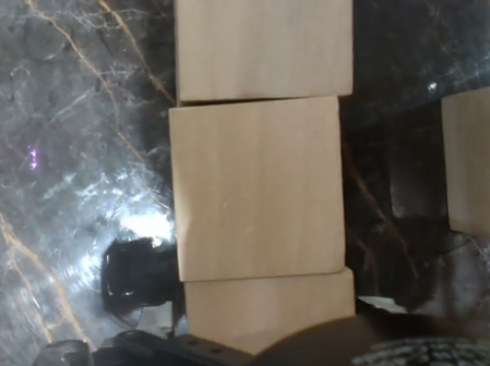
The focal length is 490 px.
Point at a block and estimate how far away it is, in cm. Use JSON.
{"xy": [253, 148], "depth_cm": 16.7}
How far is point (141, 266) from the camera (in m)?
0.228
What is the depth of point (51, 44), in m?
0.220
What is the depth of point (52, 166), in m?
0.224
